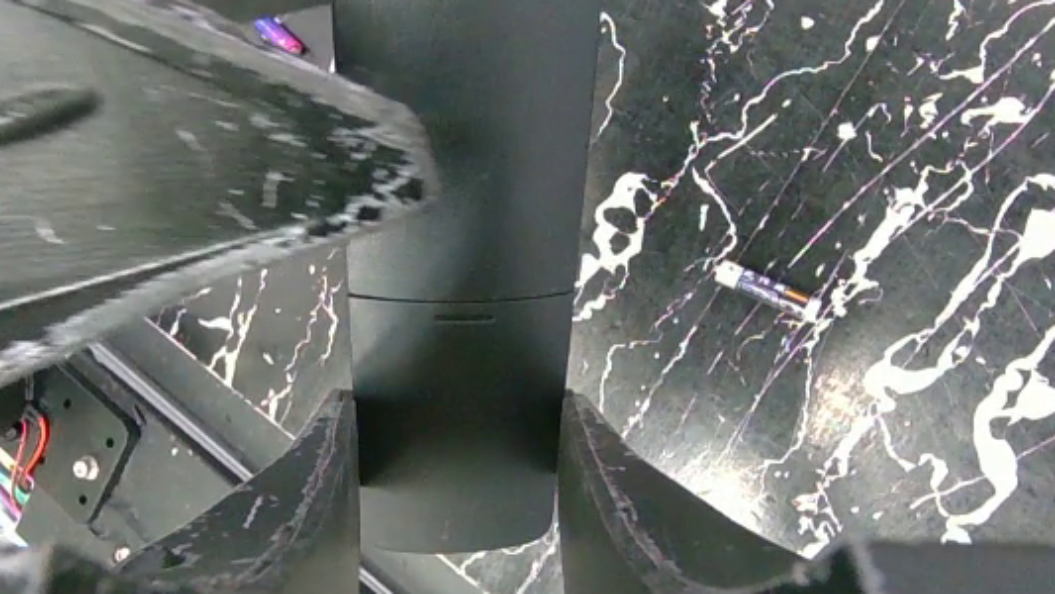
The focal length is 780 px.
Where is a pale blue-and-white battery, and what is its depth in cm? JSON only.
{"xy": [739, 278], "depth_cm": 32.0}
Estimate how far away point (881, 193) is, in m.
0.307
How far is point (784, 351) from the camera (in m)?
0.319
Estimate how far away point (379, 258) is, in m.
0.121
